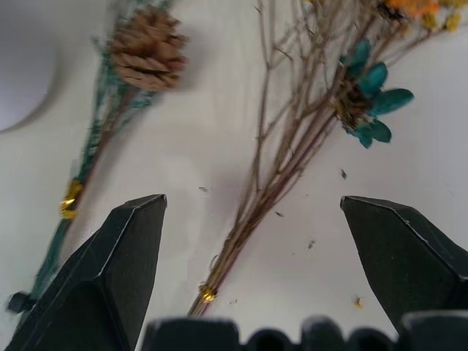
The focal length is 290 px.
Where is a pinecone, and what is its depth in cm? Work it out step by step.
Position in the image: (147, 58)
Endpoints: (132, 85), (167, 14)
Size in pixels = sqrt((167 - 132)^2 + (85 - 14)^2) = 79 px
Physical size ≈ 4.4 cm
Depth = focal length * physical size / size in pixels = 290 * 4.4 / 79 = 16.2 cm
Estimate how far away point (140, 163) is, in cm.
16.9
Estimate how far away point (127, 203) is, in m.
0.086
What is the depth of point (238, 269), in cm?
16.2
